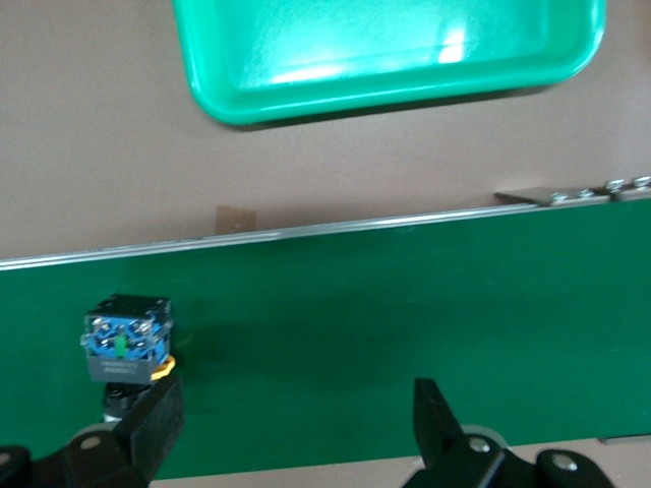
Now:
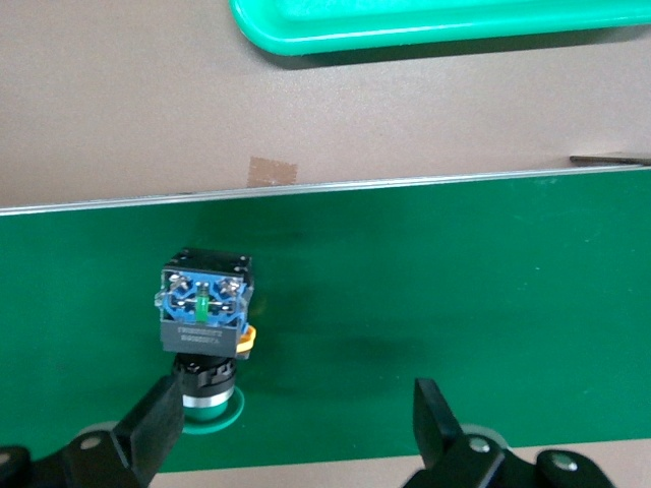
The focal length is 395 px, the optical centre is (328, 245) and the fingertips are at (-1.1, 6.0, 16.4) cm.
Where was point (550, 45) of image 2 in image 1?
[467, 101]
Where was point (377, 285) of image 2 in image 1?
[314, 315]
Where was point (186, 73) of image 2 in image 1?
[159, 138]
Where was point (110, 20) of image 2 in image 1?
[95, 99]
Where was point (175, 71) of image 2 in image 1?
[150, 137]
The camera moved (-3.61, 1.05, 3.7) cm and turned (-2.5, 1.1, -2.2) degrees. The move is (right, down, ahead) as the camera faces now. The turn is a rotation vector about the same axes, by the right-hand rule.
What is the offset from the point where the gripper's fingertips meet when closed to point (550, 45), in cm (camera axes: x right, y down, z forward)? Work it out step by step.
In image 1: (467, 101)
Lens distortion: small
Without the rotation = (467, 101) rotated by (2.5, -1.1, 2.2) degrees = (467, 88)
Disparity in x = 467 - 550 = -83 px
Pixels from centre = 467 - 328 = 139 px
Depth = (focal length · move right - pixels from centre · move ahead) / disparity = (395 · (-3.61) - 139 · 3.7) / (-83) = (-1425.95 - 514.3) / (-83) = -1940.25 / (-83) = 23.4 cm
Right of the camera ≈ 13.4 cm
Down from the camera ≈ -12.1 cm
Offset = (right, down, depth) - fingertips = (13.4, -12.1, 23.4) - (-1.1, 6.0, 16.4) = (14.5, -18.1, 7.0) cm
Between the fingers? no
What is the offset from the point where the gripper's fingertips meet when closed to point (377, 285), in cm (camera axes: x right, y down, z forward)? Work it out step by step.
In image 1: (314, 315)
Lens distortion: small
Without the rotation = (314, 315) rotated by (2.5, -1.1, 2.2) degrees = (304, 297)
Disparity in x = 304 - 377 = -73 px
Pixels from centre = 304 - 328 = -24 px
Depth = (focal length · move right - pixels from centre · move ahead) / disparity = (395 · (-3.61) - (-24) · 3.7) / (-73) = (-1425.95 - (-88.8)) / (-73) = -1337.15 / (-73) = 18.3 cm
Right of the camera = (x - centre x) · depth / focal length = (377 - 328) · 18.3 / 395 = 2.3 cm
Down from the camera = (y - centre y) · depth / focal length = (285 - 245) · 18.3 / 395 = 1.9 cm
Offset = (right, down, depth) - fingertips = (2.3, 1.9, 18.3) - (-1.1, 6.0, 16.4) = (3.4, -4.1, 1.9) cm
Between the fingers? no
